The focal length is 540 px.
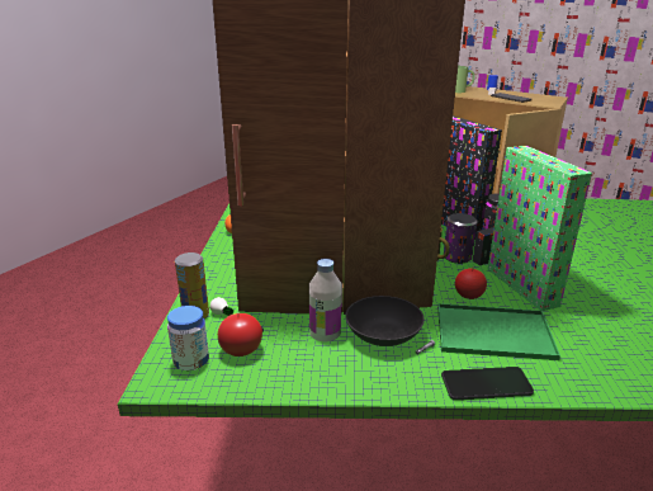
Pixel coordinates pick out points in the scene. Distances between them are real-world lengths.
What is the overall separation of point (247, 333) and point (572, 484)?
1384 millimetres

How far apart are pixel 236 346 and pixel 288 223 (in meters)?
0.249

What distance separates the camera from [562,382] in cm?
92.9

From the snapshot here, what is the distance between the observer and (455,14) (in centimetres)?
90.2

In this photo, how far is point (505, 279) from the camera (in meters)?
1.246

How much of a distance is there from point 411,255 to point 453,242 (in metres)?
0.267

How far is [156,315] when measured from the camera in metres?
2.669

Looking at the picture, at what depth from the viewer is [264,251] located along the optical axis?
107.3 cm

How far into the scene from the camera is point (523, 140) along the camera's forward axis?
194.6 centimetres

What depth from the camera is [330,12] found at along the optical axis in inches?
34.43

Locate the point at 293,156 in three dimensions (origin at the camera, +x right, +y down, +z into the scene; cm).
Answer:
(-5.9, -16.0, 98.4)

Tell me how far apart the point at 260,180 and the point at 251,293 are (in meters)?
0.245

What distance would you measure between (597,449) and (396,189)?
4.777 feet

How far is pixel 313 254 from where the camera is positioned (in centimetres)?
106.7

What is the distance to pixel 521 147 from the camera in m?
1.174

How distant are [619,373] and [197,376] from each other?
0.763 metres

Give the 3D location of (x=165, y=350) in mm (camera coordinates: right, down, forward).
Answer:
(-298, 196, 1024)

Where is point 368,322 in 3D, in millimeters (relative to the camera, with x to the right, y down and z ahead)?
(85, 158, 1092)
